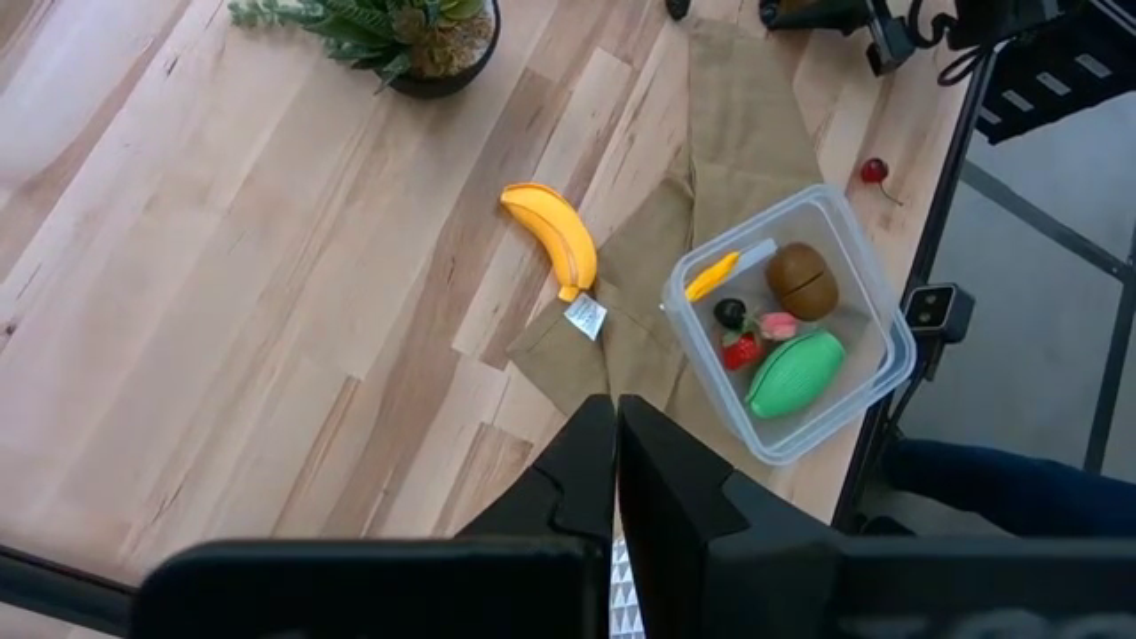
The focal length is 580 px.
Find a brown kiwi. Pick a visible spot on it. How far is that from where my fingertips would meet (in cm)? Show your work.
Where the fingertips would meet: pixel (625, 425), depth ≈ 11.0 cm
Brown kiwi: pixel (803, 281), depth ≈ 46.1 cm
Forward = object depth - fingertip depth = 46.1 - 11.0 = 35.1 cm
Right of the fingertips ≈ 17.6 cm
Down from the fingertips ≈ -5.4 cm
Straight-line distance = √(forward² + right² + down²) = √(35.1² + 17.6² + (-5.4)²) = 39.6 cm
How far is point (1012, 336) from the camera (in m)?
1.784
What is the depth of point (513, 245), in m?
0.448
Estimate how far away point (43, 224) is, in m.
0.364
